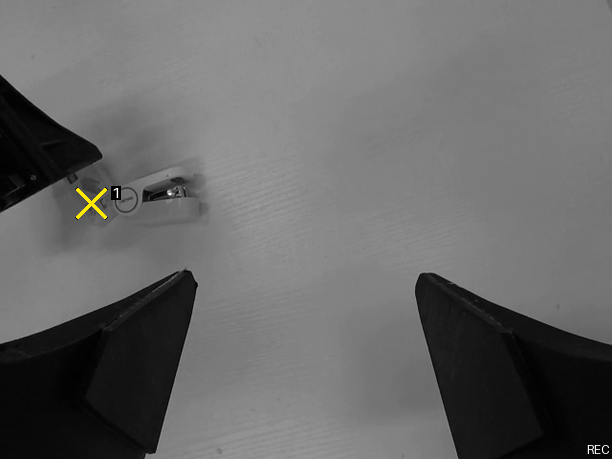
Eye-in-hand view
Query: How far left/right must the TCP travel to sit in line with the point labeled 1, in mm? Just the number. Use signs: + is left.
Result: 180
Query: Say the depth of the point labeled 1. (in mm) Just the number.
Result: 317
